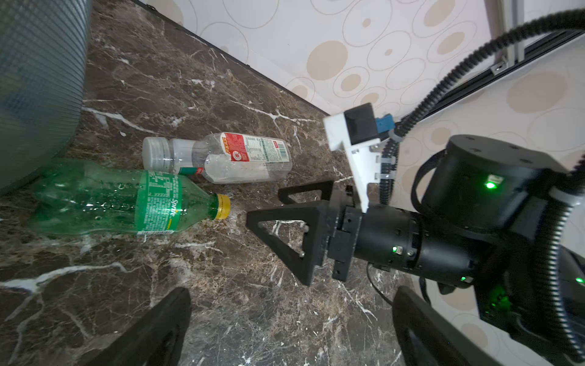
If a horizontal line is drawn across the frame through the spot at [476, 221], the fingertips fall below it.
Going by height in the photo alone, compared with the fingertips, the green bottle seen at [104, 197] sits higher.
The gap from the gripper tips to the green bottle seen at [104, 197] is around 18 cm.
